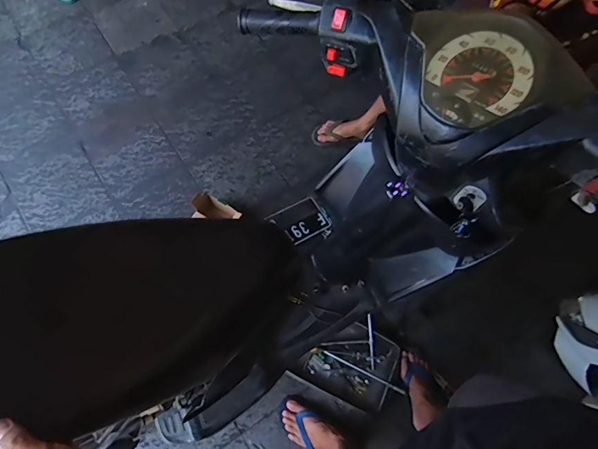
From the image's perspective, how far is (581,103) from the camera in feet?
1.324

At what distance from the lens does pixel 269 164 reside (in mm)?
1477

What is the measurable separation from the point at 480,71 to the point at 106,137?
4.470 ft

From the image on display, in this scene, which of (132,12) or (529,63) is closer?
(529,63)

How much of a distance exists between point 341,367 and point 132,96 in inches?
50.38

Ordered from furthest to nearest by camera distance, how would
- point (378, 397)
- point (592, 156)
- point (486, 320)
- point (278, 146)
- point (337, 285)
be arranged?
point (278, 146) → point (486, 320) → point (378, 397) → point (337, 285) → point (592, 156)

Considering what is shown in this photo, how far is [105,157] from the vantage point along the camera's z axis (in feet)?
4.548

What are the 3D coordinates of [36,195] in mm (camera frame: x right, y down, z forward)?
(-933, -103, 1289)

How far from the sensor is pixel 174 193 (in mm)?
1379

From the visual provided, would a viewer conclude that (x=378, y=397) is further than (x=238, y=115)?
No

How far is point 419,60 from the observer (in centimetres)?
45.1

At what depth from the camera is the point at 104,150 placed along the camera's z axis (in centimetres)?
139.7

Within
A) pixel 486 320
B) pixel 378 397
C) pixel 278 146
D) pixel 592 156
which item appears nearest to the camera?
pixel 592 156

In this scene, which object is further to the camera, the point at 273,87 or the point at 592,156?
the point at 273,87

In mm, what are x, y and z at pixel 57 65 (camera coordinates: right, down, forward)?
(-985, -647, 1486)

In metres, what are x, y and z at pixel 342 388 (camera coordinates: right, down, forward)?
(0.131, 0.510, 1.226)

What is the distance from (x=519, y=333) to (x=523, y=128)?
3.762 feet

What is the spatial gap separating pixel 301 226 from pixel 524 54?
750 mm

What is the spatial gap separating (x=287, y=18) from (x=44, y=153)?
1241 mm

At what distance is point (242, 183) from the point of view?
142.8 centimetres

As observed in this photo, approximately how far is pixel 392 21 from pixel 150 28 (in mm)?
1511

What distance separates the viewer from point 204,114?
1510 millimetres

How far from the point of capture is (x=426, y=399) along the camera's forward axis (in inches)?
45.35
